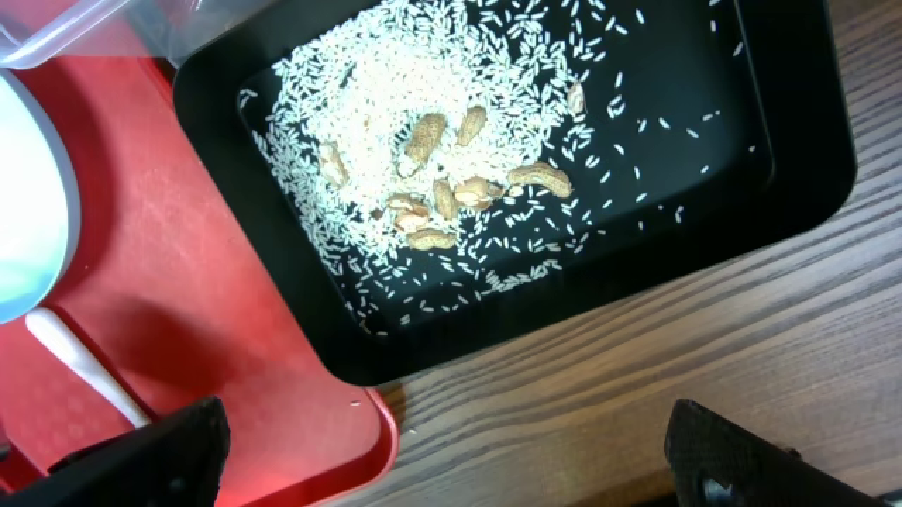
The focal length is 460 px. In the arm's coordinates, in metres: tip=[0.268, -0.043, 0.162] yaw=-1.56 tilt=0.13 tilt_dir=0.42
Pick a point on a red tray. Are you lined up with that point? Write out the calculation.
Red tray: pixel (167, 300)
Where the gripper would land: (464, 224)
Error right in the image ≈ -0.188 m
Error up in the image ≈ -0.056 m
Image right, in the arm's axes = (cos(yaw), sin(yaw)) = (cos(-1.56), sin(-1.56)) = (0.011, -1.000)
Image up, in the arm's axes = (-sin(yaw), cos(yaw)) = (1.000, 0.011)
Move = error right × image right + error up × image up = -0.188 × (0.011, -1.000) + (-0.056) × (1.000, 0.011) = (-0.058, 0.187) m
Target = tip + move = (0.268, -0.043) + (-0.058, 0.187) = (0.210, 0.144) m
Distance to move = √((-0.058)² + 0.187²) = 0.196 m
Lined up (within 0.02 m)? 0.196 ≥ 0.02, so no
